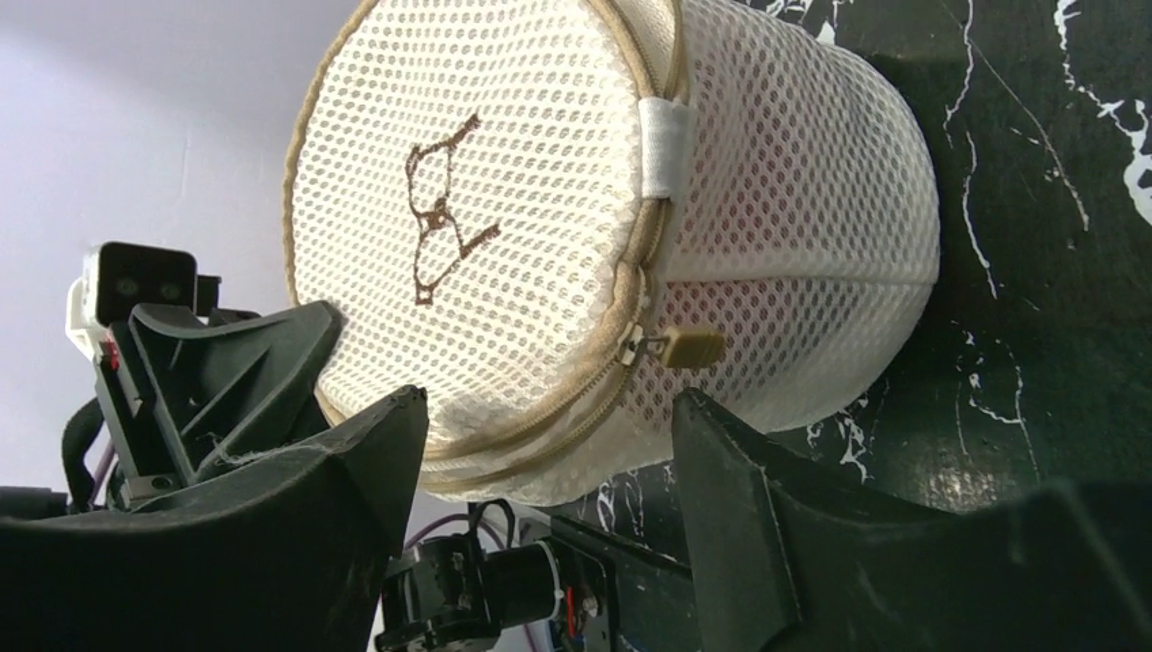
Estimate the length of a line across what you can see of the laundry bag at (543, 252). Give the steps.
Actual span ≈ 22.8 cm
Edges: (285, 252), (938, 252)
Span in the image = 938 - 285 = 653 px
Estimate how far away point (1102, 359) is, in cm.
15.8
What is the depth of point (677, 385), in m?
0.150
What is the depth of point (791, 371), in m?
0.175
